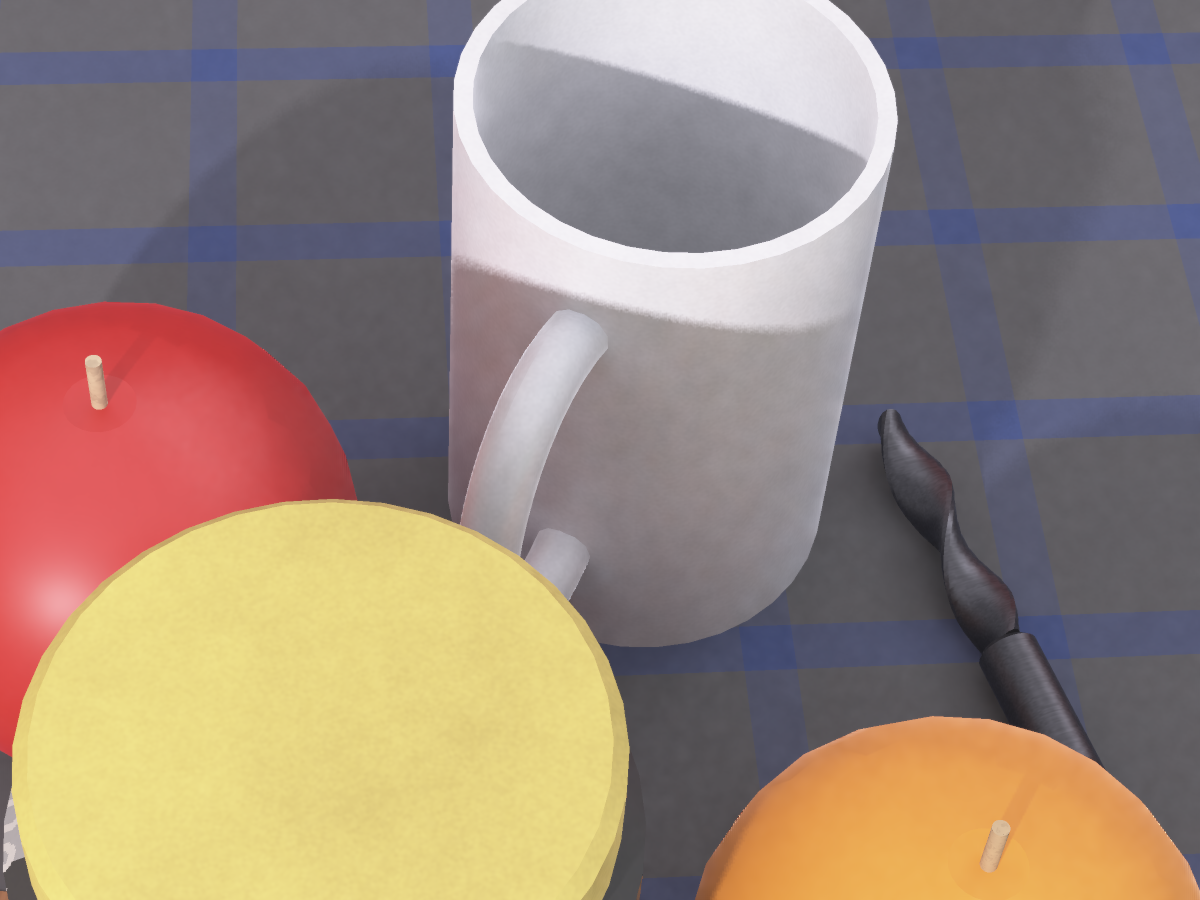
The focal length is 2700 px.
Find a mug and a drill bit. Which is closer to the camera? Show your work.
Mug: pixel (650, 337), depth ≈ 40.9 cm
Drill bit: pixel (979, 595), depth ≈ 47.8 cm
Comparison: 40.9 < 47.8
Closer: mug
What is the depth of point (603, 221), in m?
0.48
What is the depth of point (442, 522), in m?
0.34
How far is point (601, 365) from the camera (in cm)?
41.7
